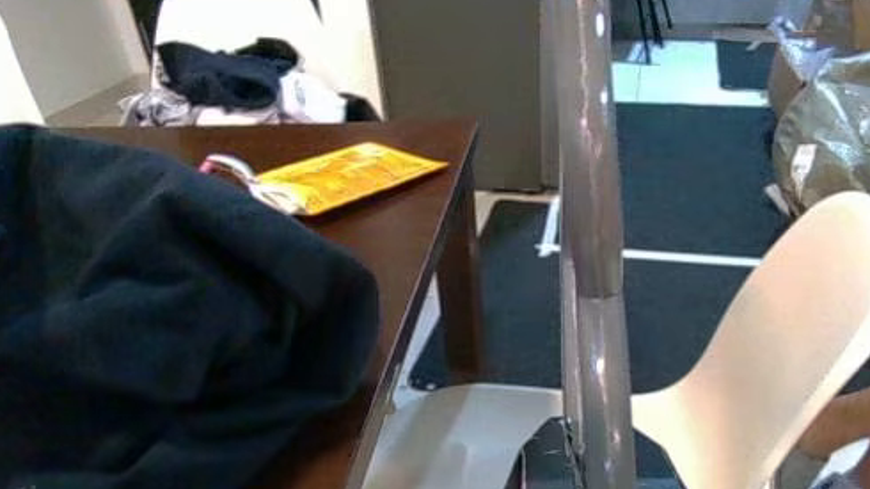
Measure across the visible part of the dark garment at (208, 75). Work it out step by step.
Actual size: about 18.2 cm
Edges: (166, 76), (285, 74)
Apparent size = sqrt((285 - 166)^2 + (76 - 74)^2) = 119 px
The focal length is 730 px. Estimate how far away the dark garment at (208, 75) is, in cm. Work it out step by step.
Depth = focal length * actual size / apparent size = 730 * 18.2 / 119 = 111.6 cm
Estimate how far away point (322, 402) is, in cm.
35.1
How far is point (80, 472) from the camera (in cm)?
27.4
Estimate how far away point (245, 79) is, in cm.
111.3
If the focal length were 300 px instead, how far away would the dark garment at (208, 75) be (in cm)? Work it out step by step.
Depth = focal length * actual size / apparent size = 300 * 18.2 / 119 = 45.9 cm
